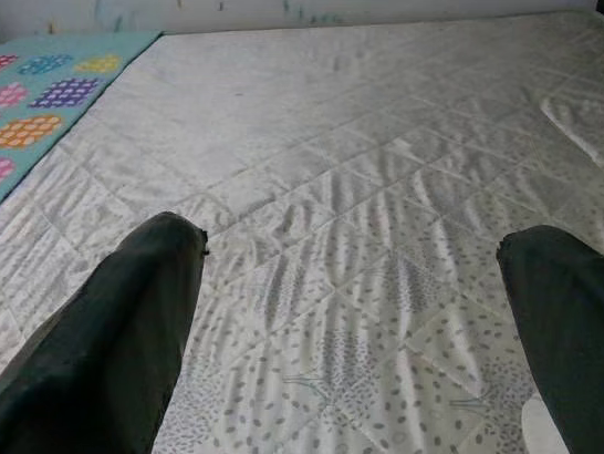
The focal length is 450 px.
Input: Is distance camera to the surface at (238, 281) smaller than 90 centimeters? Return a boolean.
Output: True
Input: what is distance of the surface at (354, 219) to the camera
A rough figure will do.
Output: 58 centimeters.
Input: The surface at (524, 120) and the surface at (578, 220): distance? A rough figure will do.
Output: 26 centimeters.
